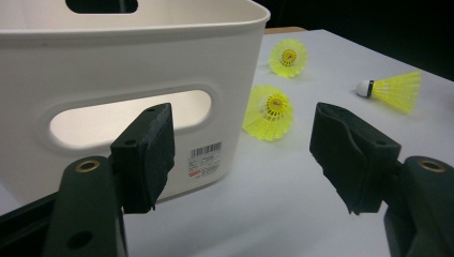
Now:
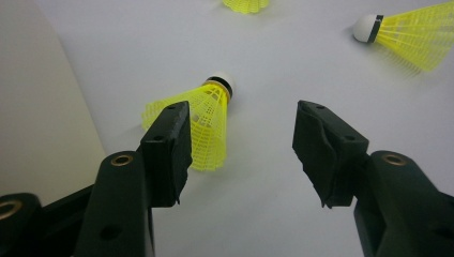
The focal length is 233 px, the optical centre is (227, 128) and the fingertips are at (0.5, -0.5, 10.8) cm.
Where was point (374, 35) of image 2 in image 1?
[370, 91]
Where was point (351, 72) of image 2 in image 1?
[359, 110]
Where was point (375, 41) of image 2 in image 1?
[371, 96]
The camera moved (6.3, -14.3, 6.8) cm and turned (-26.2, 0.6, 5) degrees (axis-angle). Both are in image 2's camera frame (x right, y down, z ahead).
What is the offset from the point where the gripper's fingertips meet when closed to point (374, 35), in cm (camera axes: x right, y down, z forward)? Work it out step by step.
Same point in image 1: (370, 91)
Lens distortion: small
With the camera's turn undone = (370, 91) rotated by (26.2, -0.6, -5) degrees = (388, -52)
Parallax in y = -52 - 35 = -87 px
Pixels from centre = -52 - 128 = -180 px
Depth = (focal length * move down - pixels from centre * move ahead) / parallax = (233 * (-14.3) - (-180) * 6.8) / (-87) = (-3331.9 - (-1224)) / (-87) = -2107.9 / (-87) = 24.2 cm
Right of the camera: about 15.4 cm
Down from the camera: about -9.8 cm
Offset = (right, down, depth) - fingertips = (15.4, -9.8, 24.2) - (0.5, -0.5, 10.8) = (14.9, -9.3, 13.4) cm
Between the fingers? no
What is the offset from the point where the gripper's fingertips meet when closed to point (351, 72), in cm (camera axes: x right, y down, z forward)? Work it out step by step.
Same point in image 1: (359, 110)
Lens distortion: small
With the camera's turn undone = (359, 110) rotated by (26.2, -0.6, -5) degrees = (371, -24)
Parallax in y = -24 - 72 = -96 px
Pixels from centre = -24 - 128 = -152 px
Depth = (focal length * move down - pixels from centre * move ahead) / parallax = (233 * (-14.3) - (-152) * 6.8) / (-96) = (-3331.9 - (-1033.6)) / (-96) = -2298.3 / (-96) = 23.9 cm
Right of the camera: about 12.8 cm
Down from the camera: about -5.9 cm
Offset = (right, down, depth) - fingertips = (12.8, -5.9, 23.9) - (0.5, -0.5, 10.8) = (12.3, -5.4, 13.1) cm
Between the fingers? no
